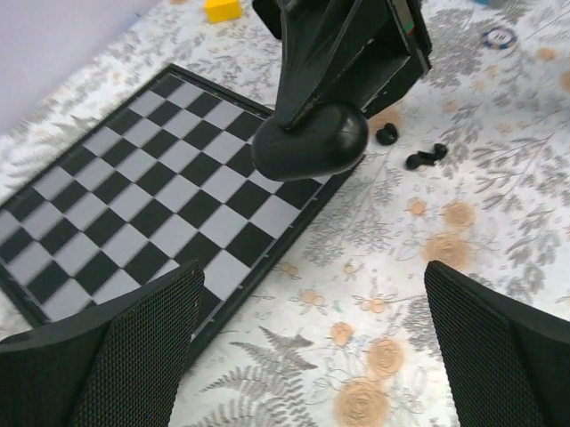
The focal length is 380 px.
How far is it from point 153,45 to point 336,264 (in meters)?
0.47

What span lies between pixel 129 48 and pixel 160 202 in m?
0.34

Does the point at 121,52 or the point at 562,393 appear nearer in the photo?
the point at 562,393

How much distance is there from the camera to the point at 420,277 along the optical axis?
32.2cm

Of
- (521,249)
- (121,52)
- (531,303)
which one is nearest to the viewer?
(531,303)

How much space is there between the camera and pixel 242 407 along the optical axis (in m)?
0.30

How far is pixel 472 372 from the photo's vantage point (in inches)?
3.87

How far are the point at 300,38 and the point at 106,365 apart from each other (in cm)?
18.9

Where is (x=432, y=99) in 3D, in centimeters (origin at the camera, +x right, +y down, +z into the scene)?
(16.8, -13.0, 42.3)

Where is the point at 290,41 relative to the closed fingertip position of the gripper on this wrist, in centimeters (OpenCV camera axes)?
(-0.9, -11.6, 6.5)

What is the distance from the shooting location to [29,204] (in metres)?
0.45

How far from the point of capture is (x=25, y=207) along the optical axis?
1.470ft

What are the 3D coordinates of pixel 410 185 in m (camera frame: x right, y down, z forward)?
(0.125, -0.028, 0.372)

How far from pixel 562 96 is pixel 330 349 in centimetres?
36.1

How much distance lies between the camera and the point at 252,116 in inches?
17.44

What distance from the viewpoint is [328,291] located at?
0.34 metres

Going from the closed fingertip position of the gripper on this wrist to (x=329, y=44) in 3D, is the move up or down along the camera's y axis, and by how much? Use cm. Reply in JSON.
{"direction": "up", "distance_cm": 10.7}

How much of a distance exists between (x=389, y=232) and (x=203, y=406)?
21.7cm

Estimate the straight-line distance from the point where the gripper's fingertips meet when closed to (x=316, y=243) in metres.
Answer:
0.21

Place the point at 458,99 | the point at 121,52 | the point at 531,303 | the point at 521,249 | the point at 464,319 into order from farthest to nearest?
the point at 121,52, the point at 458,99, the point at 521,249, the point at 531,303, the point at 464,319

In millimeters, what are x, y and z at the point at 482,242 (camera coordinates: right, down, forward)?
(175, 26, 324)

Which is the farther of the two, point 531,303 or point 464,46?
point 464,46

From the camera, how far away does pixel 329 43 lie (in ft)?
0.65

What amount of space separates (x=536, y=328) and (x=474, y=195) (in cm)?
30.5

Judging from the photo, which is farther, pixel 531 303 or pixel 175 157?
pixel 175 157

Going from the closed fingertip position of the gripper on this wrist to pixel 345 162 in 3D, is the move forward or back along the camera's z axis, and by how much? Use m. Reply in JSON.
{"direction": "forward", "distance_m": 0.033}

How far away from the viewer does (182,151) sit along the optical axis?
43.8 cm
